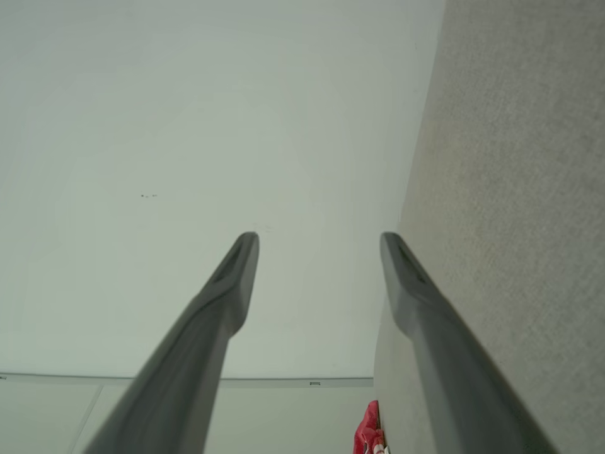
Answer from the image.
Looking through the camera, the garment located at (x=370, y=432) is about 55.5 cm away.
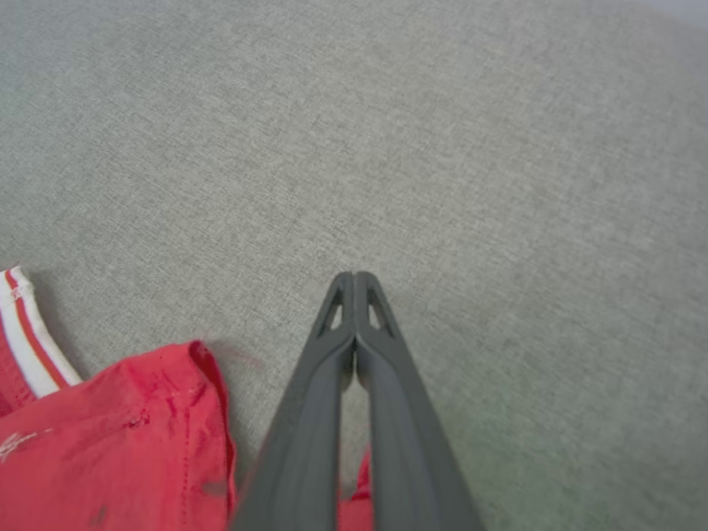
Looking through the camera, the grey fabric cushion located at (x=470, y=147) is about 16.1 cm away.
